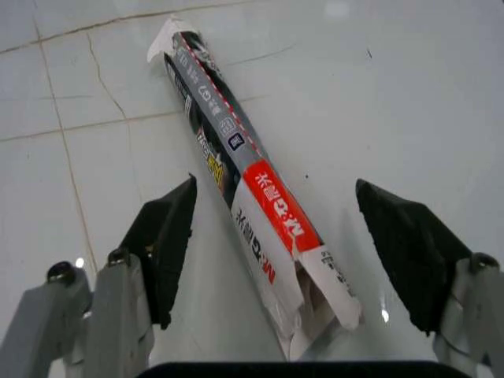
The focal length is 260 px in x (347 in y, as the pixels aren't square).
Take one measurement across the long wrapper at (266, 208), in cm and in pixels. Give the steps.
Actual size ≈ 18.8 cm
Edges: (178, 19), (323, 331)
Apparent size = sqrt((323 - 178)^2 + (331 - 19)^2) = 344 px
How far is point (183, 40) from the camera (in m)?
0.177
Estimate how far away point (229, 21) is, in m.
0.240
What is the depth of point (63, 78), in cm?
22.5
